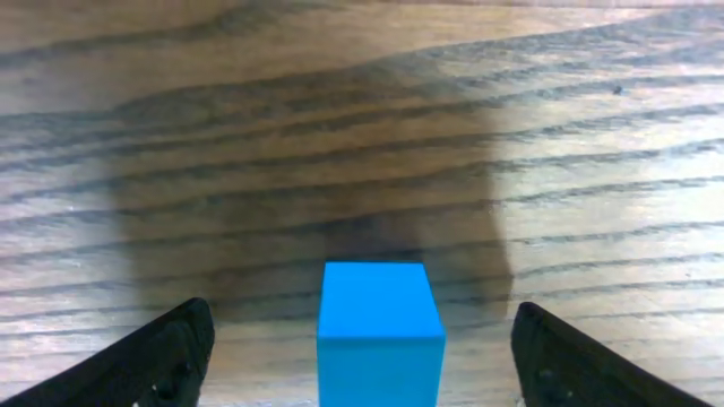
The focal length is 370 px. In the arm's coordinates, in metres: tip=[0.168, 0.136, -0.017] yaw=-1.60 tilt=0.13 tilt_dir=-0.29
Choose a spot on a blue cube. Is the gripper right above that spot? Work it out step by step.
Blue cube: pixel (380, 331)
Going straight down, the gripper lands at: (361, 320)
Error right in the picture ≈ 0.004 m
Error up in the picture ≈ 0.015 m (as if seen from straight overhead; perspective puts the point's pixel below the landing spot)
Picture right, in the arm's axes = (cos(yaw), sin(yaw)) = (cos(-1.60), sin(-1.60)) = (-0.029, -1.000)
Picture up, in the arm's axes = (-sin(yaw), cos(yaw)) = (1.000, -0.029)
Move = error right * picture right + error up * picture up = 0.004 * (-0.029, -1.000) + 0.015 * (1.000, -0.029) = (0.015, -0.004) m
New position = tip + move = (0.168, 0.136) + (0.015, -0.004) = (0.183, 0.132) m
Distance to move = sqrt(0.015^2 + (-0.004)^2) = 0.016 m
Lined up (within 0.02 m)? 0.016 < 0.02, so yes
